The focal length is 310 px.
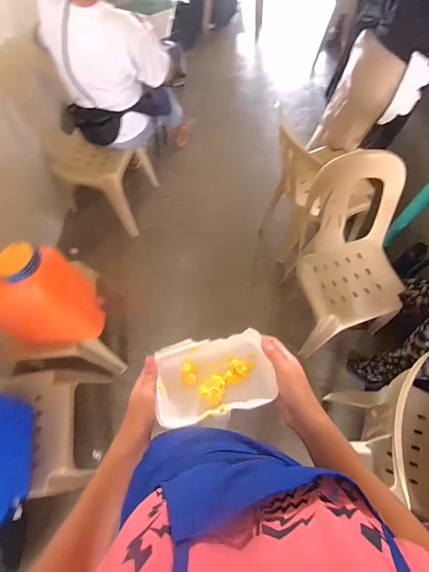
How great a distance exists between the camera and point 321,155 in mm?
1505

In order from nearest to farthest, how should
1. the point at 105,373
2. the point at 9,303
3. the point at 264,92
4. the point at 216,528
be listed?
the point at 216,528, the point at 9,303, the point at 105,373, the point at 264,92

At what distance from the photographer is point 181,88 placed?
6.644 ft

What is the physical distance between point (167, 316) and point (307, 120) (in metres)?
1.589

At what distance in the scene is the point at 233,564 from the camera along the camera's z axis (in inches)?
9.14

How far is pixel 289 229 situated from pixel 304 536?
145.4 cm

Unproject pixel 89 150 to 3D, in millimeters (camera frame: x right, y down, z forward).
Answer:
(-663, -718, 1663)

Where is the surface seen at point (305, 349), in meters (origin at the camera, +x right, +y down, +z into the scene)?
(0.428, 0.298, 1.475)

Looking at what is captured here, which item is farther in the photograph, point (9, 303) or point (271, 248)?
point (271, 248)

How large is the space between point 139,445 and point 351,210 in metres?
1.385

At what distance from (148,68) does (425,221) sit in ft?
5.126

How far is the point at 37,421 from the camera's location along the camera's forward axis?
1.019 m

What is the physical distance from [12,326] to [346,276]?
4.032 feet

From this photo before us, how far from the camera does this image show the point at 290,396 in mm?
423

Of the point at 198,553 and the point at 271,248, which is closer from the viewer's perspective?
the point at 198,553

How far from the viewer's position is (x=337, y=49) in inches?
82.26

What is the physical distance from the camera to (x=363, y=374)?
1.412 meters

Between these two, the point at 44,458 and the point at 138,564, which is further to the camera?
the point at 44,458

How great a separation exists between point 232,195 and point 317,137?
552mm

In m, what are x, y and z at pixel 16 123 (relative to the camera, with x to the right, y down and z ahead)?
(-0.868, -0.712, 1.369)

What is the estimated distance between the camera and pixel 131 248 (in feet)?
6.144

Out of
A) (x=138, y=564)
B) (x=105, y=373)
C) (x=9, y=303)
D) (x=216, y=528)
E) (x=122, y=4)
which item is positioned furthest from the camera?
(x=122, y=4)

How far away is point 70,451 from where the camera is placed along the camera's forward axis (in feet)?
3.228
